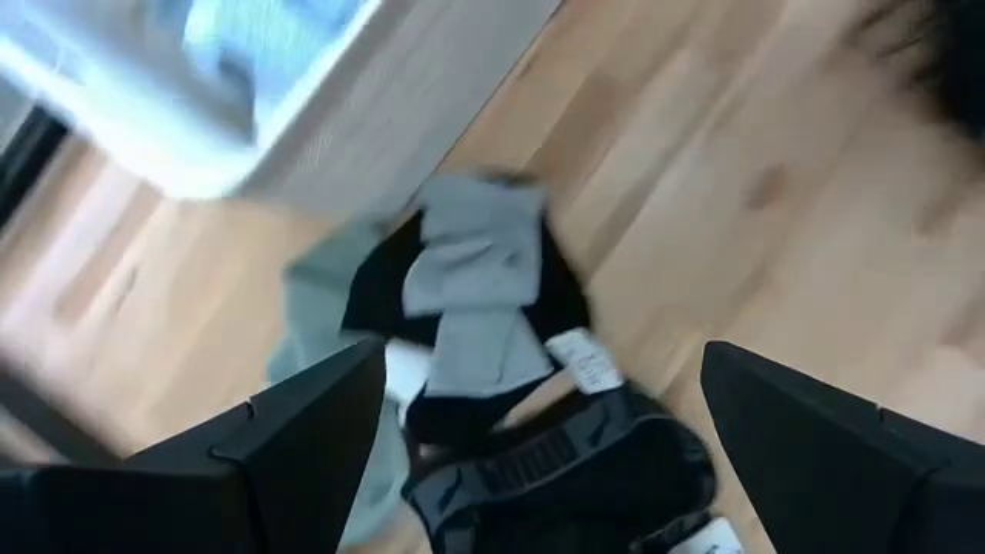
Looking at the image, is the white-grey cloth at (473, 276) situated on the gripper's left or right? Left.
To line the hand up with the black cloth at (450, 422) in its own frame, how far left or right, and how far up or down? 0.042 m to the left, 0.152 m down.
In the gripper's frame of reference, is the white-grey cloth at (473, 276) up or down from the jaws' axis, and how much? 0.059 m down.
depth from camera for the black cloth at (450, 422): 0.341 m.
